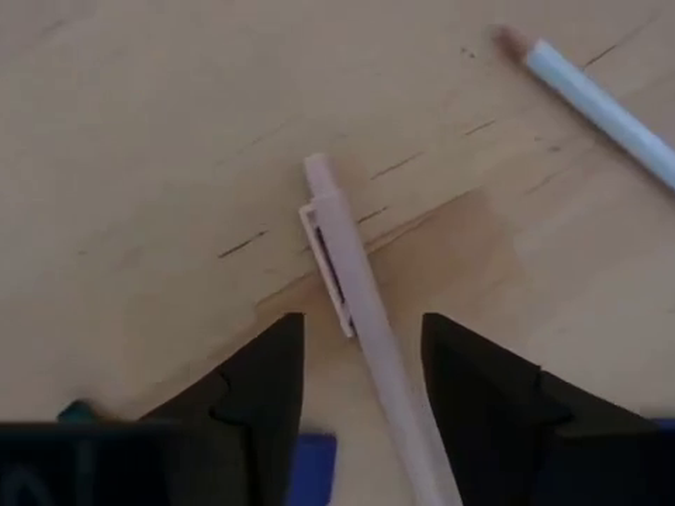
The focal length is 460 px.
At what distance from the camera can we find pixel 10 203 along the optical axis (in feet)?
0.39

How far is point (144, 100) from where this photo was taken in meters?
0.12

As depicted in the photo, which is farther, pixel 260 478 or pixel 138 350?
pixel 138 350

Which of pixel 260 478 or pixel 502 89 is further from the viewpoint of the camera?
pixel 502 89

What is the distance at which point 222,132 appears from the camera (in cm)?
12.3

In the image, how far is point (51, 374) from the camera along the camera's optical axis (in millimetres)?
124

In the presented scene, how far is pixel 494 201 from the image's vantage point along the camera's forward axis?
0.437 ft

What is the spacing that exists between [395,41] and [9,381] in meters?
0.14

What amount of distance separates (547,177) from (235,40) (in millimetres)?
96

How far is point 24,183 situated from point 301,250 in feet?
0.25

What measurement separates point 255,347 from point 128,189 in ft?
0.22

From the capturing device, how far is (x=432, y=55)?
127 mm

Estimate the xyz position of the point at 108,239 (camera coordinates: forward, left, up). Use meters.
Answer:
(0.122, 0.062, 0.004)

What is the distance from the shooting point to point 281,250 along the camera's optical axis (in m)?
0.13

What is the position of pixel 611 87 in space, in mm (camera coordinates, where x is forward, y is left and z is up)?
(134, -80, 48)

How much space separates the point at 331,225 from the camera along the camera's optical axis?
128mm
